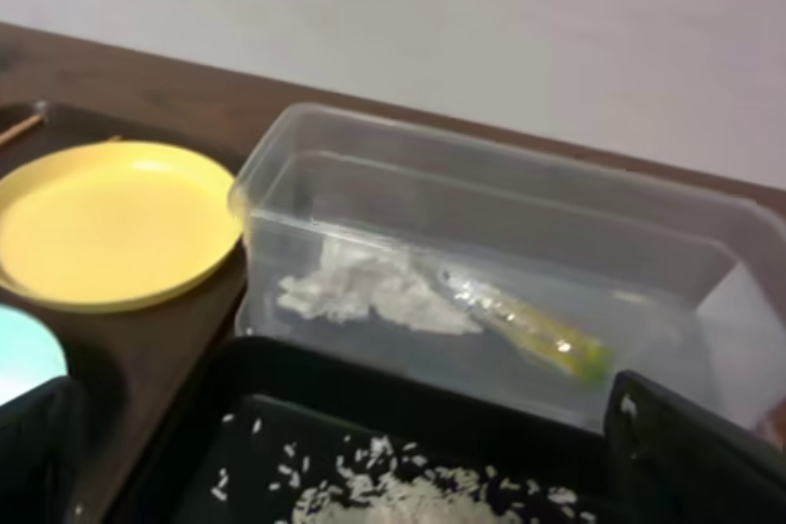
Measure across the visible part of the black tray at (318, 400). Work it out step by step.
Physical size ≈ 20.6 cm
Edges: (160, 429), (579, 429)
Size in pixels = 579 − 160 = 419 px
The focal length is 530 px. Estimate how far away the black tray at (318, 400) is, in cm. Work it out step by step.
Depth = focal length × physical size / size in pixels = 530 × 20.6 / 419 = 26.1 cm
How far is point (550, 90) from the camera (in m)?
0.563
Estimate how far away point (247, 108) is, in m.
0.568
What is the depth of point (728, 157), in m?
0.555
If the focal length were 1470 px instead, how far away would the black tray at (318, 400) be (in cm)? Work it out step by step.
Depth = focal length × physical size / size in pixels = 1470 × 20.6 / 419 = 72.3 cm
